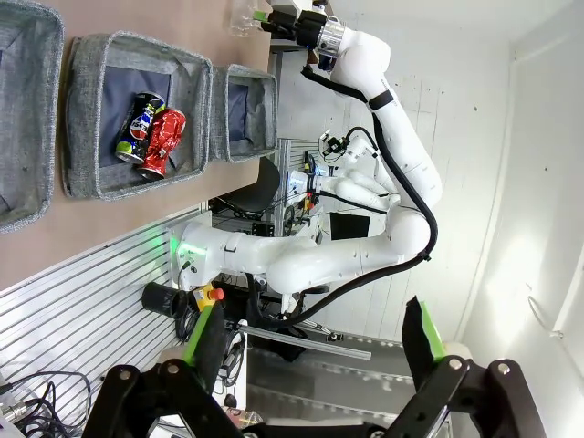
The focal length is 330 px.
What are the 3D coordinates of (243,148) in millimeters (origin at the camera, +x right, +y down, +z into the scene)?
(-145, -208, 894)

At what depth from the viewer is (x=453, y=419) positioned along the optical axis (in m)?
2.83

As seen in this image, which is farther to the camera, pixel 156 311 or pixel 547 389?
pixel 547 389

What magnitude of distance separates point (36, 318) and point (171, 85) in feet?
1.68

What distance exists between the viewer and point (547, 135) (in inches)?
80.53

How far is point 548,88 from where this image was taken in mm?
1986

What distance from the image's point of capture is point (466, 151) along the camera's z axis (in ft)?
10.14

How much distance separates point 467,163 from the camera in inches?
122.84

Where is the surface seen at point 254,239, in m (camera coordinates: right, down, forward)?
(-0.118, 0.046, 0.938)

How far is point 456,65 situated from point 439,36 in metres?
0.36

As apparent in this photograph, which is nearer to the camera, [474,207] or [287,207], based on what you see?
[287,207]

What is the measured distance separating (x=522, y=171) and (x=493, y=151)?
0.54 m

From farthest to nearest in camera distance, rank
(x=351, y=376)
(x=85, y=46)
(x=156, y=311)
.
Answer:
(x=351, y=376) > (x=156, y=311) > (x=85, y=46)

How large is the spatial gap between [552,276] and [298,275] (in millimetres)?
2037

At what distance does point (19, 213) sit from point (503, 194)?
3678mm

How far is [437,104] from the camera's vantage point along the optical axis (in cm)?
306.7

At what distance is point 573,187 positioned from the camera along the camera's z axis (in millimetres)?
1642

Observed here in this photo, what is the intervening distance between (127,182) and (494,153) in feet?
11.55

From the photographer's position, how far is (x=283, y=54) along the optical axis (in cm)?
334.8

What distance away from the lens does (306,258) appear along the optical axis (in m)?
0.82

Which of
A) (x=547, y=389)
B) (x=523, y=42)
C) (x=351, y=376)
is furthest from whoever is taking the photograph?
(x=351, y=376)

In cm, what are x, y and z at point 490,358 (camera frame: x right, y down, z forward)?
(181.8, 125.7, 253.0)

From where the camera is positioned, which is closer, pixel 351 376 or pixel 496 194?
pixel 496 194
